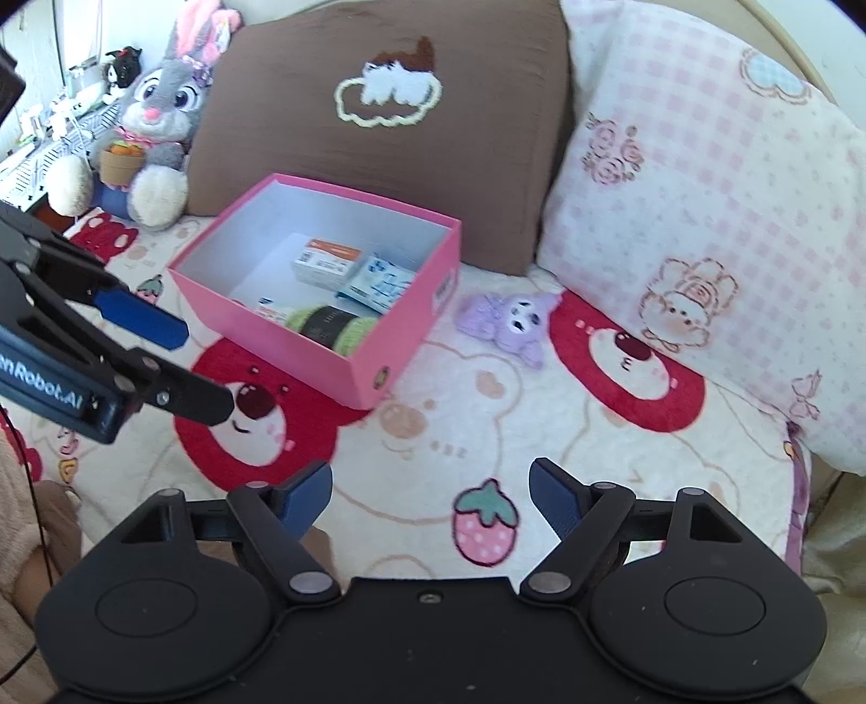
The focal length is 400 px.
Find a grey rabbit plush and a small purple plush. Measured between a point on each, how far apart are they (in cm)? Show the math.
Grey rabbit plush: at (161, 108), depth ≈ 48.8 cm
Small purple plush: at (515, 321), depth ≈ 43.1 cm
Offset across the image ≈ 71.8 cm
Depth offset = 48.8 − 43.1 = 5.7 cm
Total distance = √(offset across the image² + depth offset²) = √(71.8² + 5.7²) = 72.0 cm
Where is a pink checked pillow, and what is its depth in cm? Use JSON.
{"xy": [704, 213], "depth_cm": 31.7}
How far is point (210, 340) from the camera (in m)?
0.469
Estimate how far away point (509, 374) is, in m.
0.434
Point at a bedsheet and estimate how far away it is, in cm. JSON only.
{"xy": [431, 470], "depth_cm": 38.1}
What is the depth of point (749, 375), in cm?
38.2
